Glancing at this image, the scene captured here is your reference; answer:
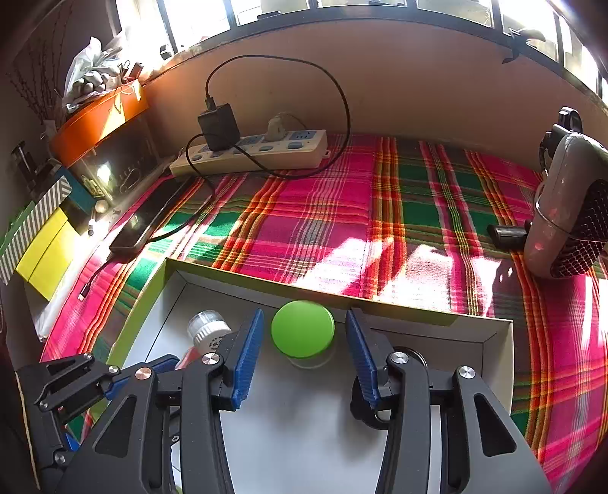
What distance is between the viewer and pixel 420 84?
9.24 inches

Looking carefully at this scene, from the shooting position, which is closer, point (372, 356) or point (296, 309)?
point (372, 356)

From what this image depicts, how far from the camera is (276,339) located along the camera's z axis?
11.4 cm

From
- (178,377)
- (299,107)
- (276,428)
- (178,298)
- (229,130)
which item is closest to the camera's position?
(178,377)

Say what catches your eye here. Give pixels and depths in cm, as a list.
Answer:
- power strip [258,150]: 28.3 cm
- green-lidded jar [303,334]: 11.3 cm
- small white-capped bottle [208,326]: 12.8 cm

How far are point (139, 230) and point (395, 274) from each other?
0.29 m

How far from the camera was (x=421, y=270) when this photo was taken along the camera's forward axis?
0.16 metres

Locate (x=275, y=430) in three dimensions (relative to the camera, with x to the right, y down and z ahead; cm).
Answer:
(-1.6, 10.2, 10.7)

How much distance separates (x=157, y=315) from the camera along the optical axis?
156 mm

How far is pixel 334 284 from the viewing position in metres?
0.17

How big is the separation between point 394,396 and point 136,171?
1.789 ft

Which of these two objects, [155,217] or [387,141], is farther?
[387,141]

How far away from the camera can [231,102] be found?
0.34 meters

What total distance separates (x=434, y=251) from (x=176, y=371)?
0.19 meters

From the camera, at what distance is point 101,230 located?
12.02 inches

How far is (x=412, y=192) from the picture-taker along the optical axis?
0.22 m

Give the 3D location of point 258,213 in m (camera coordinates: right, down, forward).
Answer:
(-0.044, -0.041, 0.229)

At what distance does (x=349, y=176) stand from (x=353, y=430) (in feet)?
0.79
